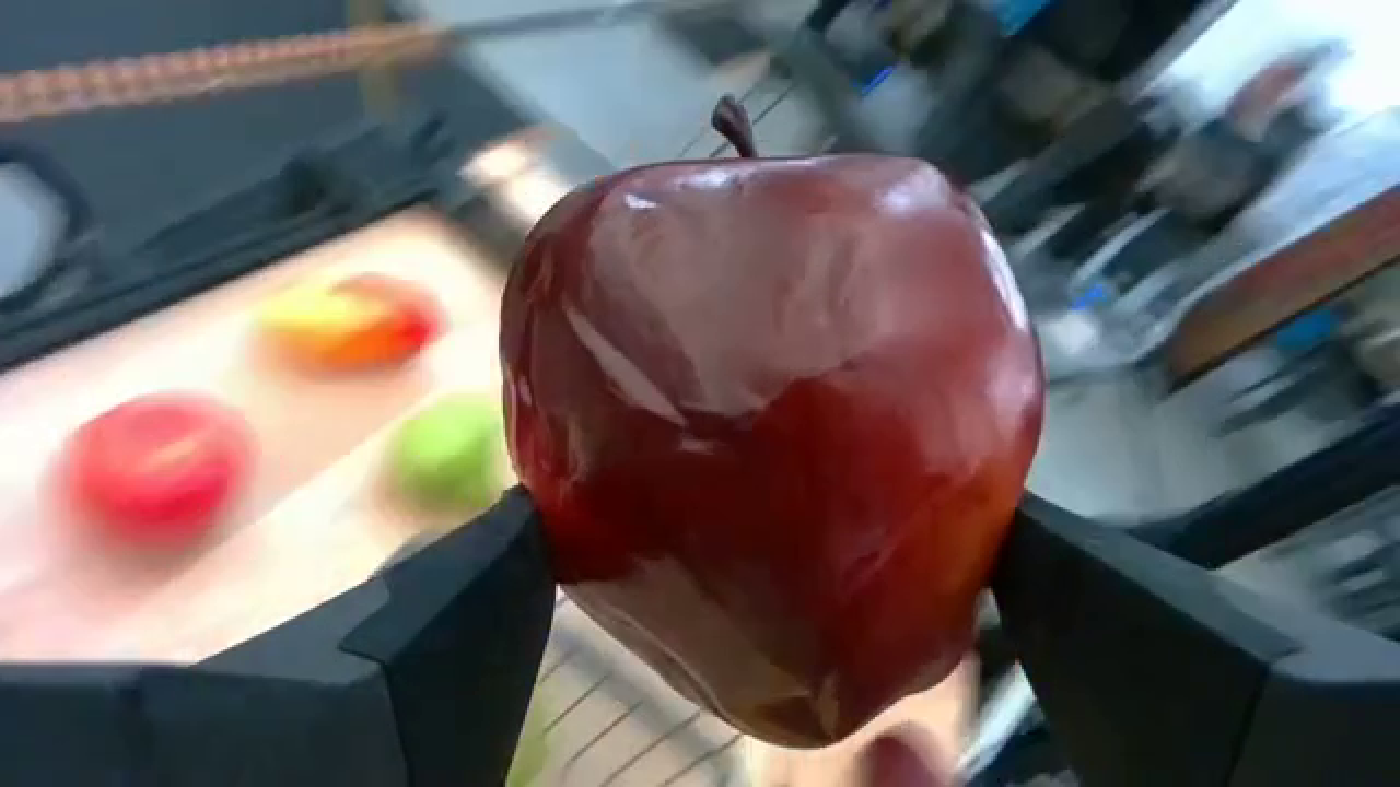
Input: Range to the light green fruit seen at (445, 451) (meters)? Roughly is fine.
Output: 0.47 m.
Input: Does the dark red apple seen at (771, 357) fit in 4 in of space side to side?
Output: Yes.
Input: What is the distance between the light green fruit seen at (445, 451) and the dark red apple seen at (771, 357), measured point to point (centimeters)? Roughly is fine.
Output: 43 cm.
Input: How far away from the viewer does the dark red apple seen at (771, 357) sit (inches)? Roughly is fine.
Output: 3 in.
